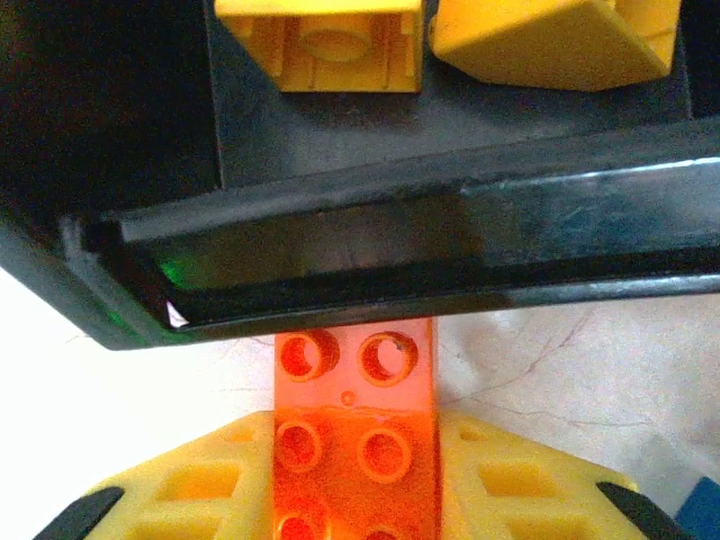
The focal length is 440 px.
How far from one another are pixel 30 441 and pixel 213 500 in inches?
3.34

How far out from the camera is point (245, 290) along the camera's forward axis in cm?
6.7

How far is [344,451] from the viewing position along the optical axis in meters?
0.077

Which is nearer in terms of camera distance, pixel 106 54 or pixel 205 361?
pixel 106 54

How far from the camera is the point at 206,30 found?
0.333 ft

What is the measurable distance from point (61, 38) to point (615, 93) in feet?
0.320

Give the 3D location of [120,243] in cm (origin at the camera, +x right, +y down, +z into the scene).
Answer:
(-3.2, -0.4, 6.0)

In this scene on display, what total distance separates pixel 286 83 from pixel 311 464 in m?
0.077

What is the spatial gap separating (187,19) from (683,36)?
0.100 m

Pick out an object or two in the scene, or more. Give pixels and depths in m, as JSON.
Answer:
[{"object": "orange-red brick", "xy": [353, 433], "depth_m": 0.077}]

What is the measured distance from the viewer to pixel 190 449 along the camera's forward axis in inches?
2.89

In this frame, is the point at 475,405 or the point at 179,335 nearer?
the point at 179,335

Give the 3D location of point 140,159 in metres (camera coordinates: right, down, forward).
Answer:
(-0.036, -0.019, 0.075)

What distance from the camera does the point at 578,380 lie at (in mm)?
91

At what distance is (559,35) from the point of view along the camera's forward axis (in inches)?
2.80

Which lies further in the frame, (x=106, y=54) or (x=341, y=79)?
(x=341, y=79)

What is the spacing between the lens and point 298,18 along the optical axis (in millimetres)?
76

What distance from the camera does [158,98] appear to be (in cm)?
8.2
